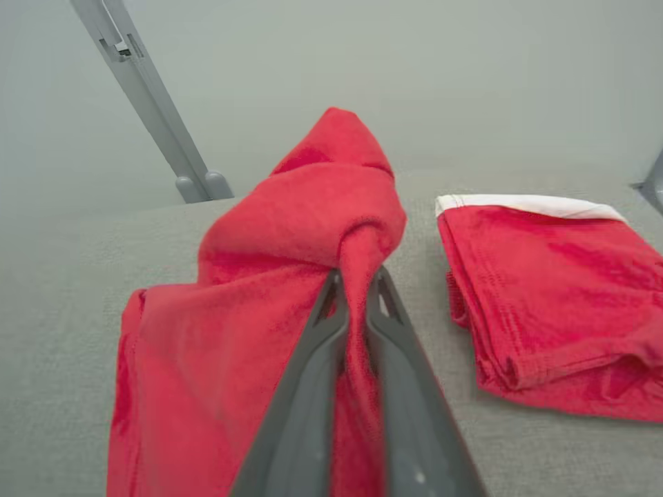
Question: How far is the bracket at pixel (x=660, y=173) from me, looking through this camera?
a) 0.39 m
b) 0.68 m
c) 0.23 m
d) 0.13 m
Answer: b)

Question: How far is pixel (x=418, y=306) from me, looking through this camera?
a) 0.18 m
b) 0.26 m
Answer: b)

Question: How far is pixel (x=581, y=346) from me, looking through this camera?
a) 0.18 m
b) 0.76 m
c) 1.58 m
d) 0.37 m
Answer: a)

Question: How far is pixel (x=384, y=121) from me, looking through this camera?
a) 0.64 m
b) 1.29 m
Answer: a)

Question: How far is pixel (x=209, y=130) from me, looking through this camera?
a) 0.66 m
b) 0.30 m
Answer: a)

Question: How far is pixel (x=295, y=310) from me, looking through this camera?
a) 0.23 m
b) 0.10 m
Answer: b)

